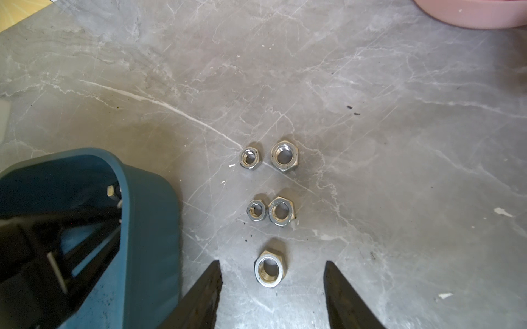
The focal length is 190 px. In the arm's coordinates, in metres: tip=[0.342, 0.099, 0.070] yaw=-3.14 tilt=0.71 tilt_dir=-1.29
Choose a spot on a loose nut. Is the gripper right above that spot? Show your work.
Loose nut: at (269, 270)
Where the gripper would land: (288, 246)
Gap right in the image ≈ -0.015 m
Gap up in the image ≈ -0.017 m
Image right, in the arm's axes = (cos(yaw), sin(yaw)) = (cos(-3.14), sin(-3.14)) = (-1.000, -0.002)
Image up, in the arm's axes = (-sin(yaw), cos(yaw)) = (0.002, -1.000)
Move = gap right · image right + gap up · image up = -0.015 · (-1.000, -0.002) + (-0.017) · (0.002, -1.000) = (0.015, 0.017) m
Target = tip + move = (0.342, 0.099) + (0.015, 0.017) = (0.357, 0.116) m
Length of the move = √(0.015² + 0.017²) = 0.023 m
Lined up (within 0.02 m)? 0.023 ≥ 0.02, so no
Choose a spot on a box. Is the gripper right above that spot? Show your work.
Box: at (148, 213)
Where the gripper would land: (288, 246)
Gap right in the image ≈ -0.097 m
Gap up in the image ≈ 0.026 m
Image right, in the arm's axes = (cos(yaw), sin(yaw)) = (cos(-3.14), sin(-3.14)) = (-1.000, -0.002)
Image up, in the arm's axes = (-sin(yaw), cos(yaw)) = (0.002, -1.000)
Move = gap right · image right + gap up · image up = -0.097 · (-1.000, -0.002) + 0.026 · (0.002, -1.000) = (0.097, -0.026) m
Target = tip + move = (0.342, 0.099) + (0.097, -0.026) = (0.439, 0.073) m
Length of the move = √(0.097² + (-0.026)²) = 0.100 m
Lined up (within 0.02 m)? 0.100 ≥ 0.02, so no
